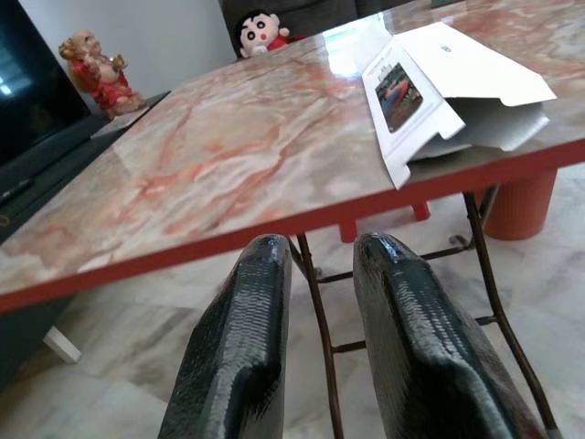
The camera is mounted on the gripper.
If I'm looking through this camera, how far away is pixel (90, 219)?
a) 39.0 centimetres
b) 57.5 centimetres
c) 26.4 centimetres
a
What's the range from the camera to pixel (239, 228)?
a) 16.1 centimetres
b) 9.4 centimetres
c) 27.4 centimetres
c
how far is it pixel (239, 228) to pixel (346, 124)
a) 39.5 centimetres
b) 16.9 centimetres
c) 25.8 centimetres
b
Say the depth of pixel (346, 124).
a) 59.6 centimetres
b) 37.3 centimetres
b
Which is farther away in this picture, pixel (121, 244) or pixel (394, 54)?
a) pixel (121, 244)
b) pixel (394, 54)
b
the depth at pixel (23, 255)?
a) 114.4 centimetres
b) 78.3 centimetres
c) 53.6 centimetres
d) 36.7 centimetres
d
